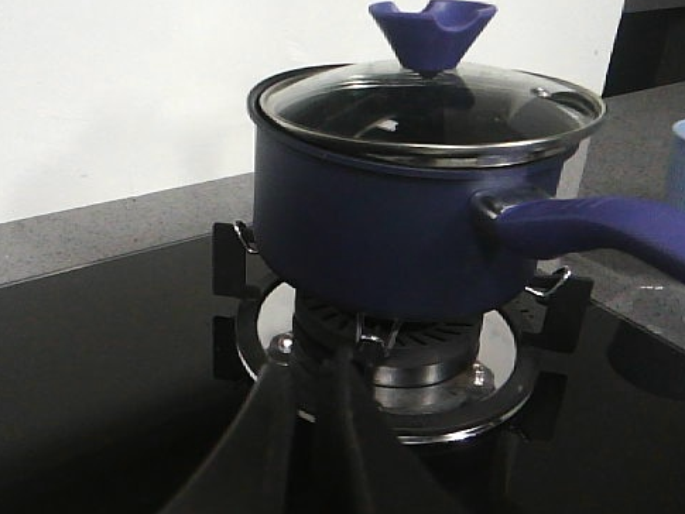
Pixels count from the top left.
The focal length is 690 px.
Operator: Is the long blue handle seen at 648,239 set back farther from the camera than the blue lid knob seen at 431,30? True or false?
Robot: false
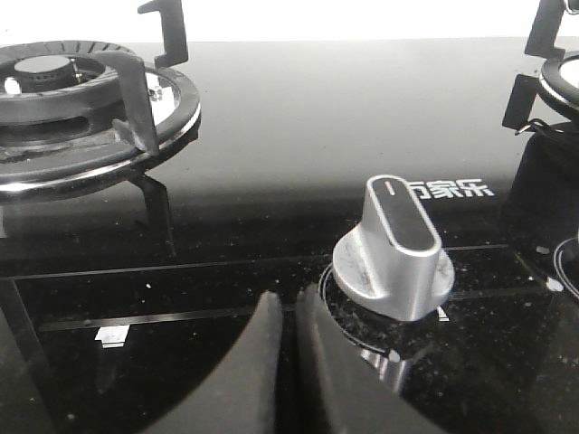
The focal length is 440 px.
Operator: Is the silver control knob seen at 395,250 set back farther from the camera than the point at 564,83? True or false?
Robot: false
